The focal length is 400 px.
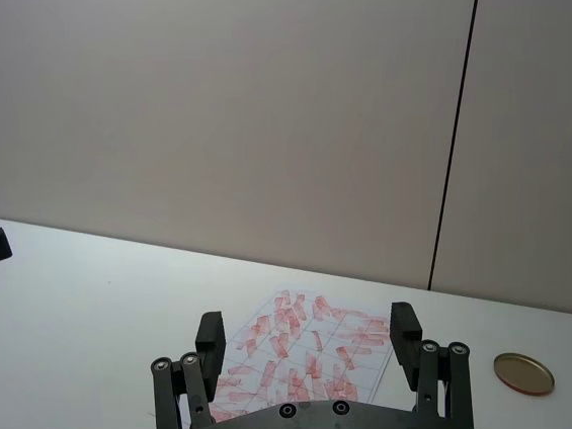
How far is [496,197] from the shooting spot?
56.0 centimetres

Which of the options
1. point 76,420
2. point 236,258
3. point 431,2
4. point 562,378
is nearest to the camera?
point 76,420

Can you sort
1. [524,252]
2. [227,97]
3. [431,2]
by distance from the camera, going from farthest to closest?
1. [227,97]
2. [524,252]
3. [431,2]

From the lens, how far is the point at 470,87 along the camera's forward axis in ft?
1.711

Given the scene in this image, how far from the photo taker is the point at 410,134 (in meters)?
0.568

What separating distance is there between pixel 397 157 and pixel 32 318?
57.8cm

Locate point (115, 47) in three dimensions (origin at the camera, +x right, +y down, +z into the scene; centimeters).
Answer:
(-28.5, -28.2, 67.4)

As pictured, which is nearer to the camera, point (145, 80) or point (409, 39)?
point (409, 39)

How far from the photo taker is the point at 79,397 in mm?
445

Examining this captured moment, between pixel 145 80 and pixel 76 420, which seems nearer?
pixel 76 420

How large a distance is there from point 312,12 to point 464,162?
0.983ft

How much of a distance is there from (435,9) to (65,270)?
0.701m

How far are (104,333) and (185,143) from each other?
33.3 centimetres

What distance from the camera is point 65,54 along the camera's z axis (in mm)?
711

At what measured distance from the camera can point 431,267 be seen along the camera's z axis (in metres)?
0.632

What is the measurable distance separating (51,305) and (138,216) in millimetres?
239

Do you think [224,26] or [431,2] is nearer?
[431,2]

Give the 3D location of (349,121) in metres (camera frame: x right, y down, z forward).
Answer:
(0.095, -0.138, 0.591)

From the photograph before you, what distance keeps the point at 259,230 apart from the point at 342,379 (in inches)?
12.60

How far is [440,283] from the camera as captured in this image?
0.634 m

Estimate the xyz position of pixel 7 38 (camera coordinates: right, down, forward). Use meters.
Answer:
(-0.510, -0.322, 0.739)

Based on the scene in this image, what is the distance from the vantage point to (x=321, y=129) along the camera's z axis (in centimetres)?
60.9

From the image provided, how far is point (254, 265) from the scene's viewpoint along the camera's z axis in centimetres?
71.4
